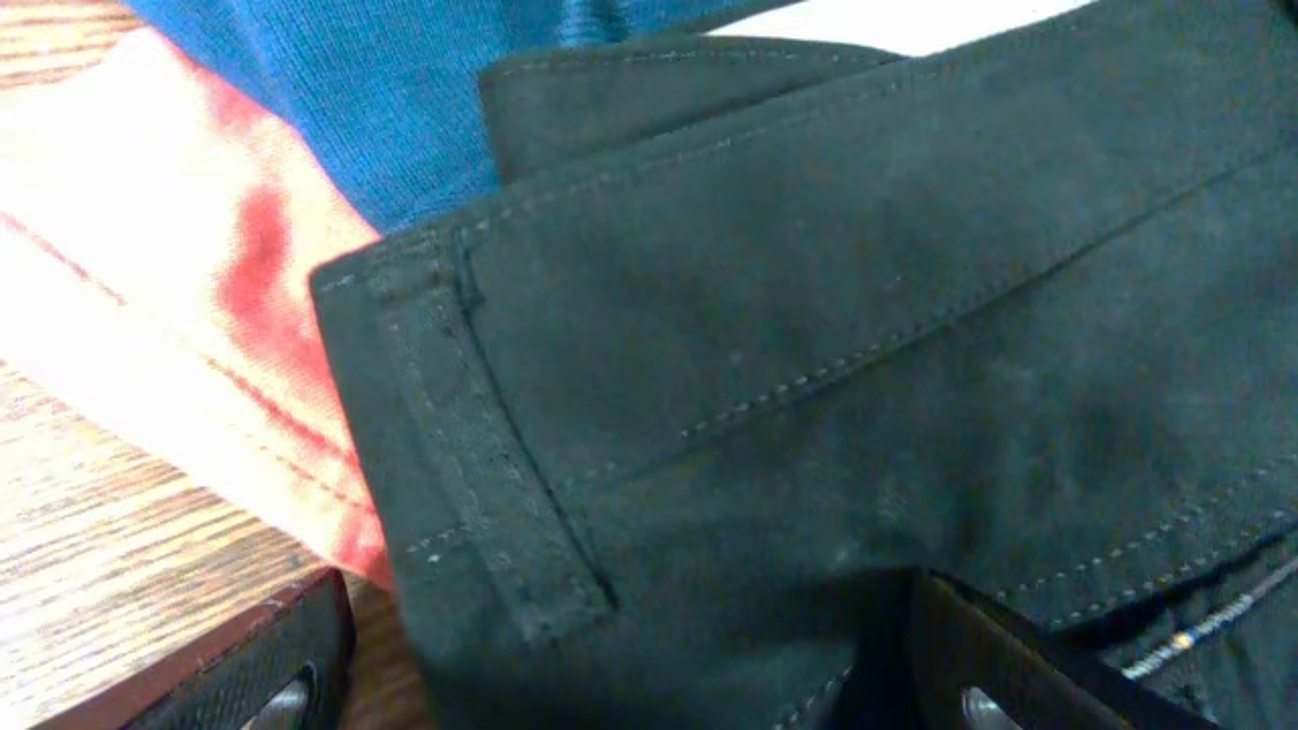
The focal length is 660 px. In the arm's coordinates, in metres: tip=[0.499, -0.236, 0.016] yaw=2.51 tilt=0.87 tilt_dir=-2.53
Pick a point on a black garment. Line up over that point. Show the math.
Black garment: pixel (862, 333)
Where the gripper would land: (641, 605)
Error right in the picture ≈ 0.032 m
Error up in the picture ≈ 0.041 m
Picture right, in the arm's axes = (cos(yaw), sin(yaw)) = (cos(2.51), sin(2.51)) = (-0.807, 0.590)
Picture up, in the arm's axes = (-sin(yaw), cos(yaw)) = (-0.590, -0.807)
Move = error right * picture right + error up * picture up = 0.032 * (-0.807, 0.590) + 0.041 * (-0.590, -0.807) = (-0.050, -0.014) m
Goal = tip + move = (0.499, -0.236) + (-0.050, -0.014) = (0.449, -0.250) m
Length of the move = sqrt((-0.050)^2 + (-0.014)^2) = 0.052 m
Lined up to begin with (within 0.02 m)? 0.052 >= 0.02, so no
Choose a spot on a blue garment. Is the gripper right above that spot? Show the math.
Blue garment: pixel (362, 67)
Where the gripper would land: (641, 605)
Error right in the picture ≈ -0.050 m
Error up in the picture ≈ 0.081 m
Picture right, in the arm's axes = (cos(yaw), sin(yaw)) = (cos(2.51), sin(2.51)) = (-0.807, 0.590)
Picture up, in the arm's axes = (-sin(yaw), cos(yaw)) = (-0.590, -0.807)
Move = error right * picture right + error up * picture up = -0.050 * (-0.807, 0.590) + 0.081 * (-0.590, -0.807) = (-0.007, -0.095) m
Goal = tip + move = (0.499, -0.236) + (-0.007, -0.095) = (0.492, -0.331) m
Length of the move = sqrt((-0.007)^2 + (-0.095)^2) = 0.095 m
Lined up (within 0.02 m)? 0.095 >= 0.02, so no
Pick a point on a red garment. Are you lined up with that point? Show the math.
Red garment: pixel (173, 205)
Where the gripper would land: (641, 605)
Error right in the picture ≈ -0.078 m
Error up in the picture ≈ 0.063 m
Picture right, in the arm's axes = (cos(yaw), sin(yaw)) = (cos(2.51), sin(2.51)) = (-0.807, 0.590)
Picture up, in the arm's axes = (-sin(yaw), cos(yaw)) = (-0.590, -0.807)
Move = error right * picture right + error up * picture up = -0.078 * (-0.807, 0.590) + 0.063 * (-0.590, -0.807) = (0.026, -0.097) m
Goal = tip + move = (0.499, -0.236) + (0.026, -0.097) = (0.525, -0.333) m
Length of the move = sqrt(0.026^2 + (-0.097)^2) = 0.100 m
Lined up (within 0.02 m)? 0.100 >= 0.02, so no
